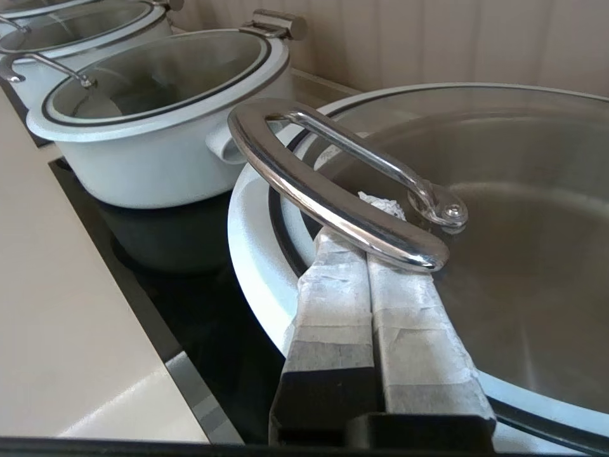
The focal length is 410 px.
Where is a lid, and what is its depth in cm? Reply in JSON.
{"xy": [160, 77], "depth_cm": 61.0}
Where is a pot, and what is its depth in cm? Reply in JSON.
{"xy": [580, 183], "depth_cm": 30.5}
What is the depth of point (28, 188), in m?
0.59
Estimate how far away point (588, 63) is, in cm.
36.3
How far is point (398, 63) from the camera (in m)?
0.54
